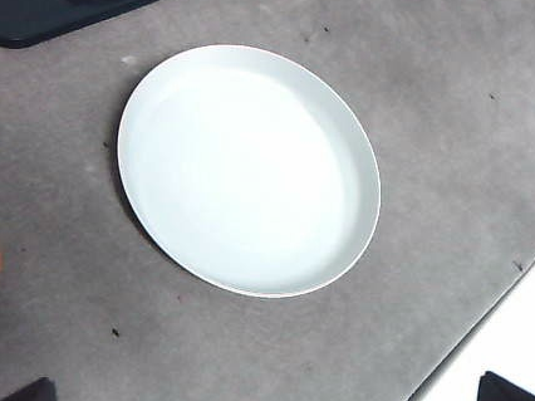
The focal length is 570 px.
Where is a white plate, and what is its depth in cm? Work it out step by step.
Position in the image: (248, 161)
Edge pixels: (151, 72), (348, 269)
Span in the image = sqrt((348 - 151)**2 + (269 - 72)**2) = 279 px
True span ~ 18.8 cm
Distance = focal length * true span / span in the image = 570 * 18.8 / 279 = 38.4 cm
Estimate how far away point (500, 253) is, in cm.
46.5
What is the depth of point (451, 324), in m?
0.425
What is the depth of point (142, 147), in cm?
37.1
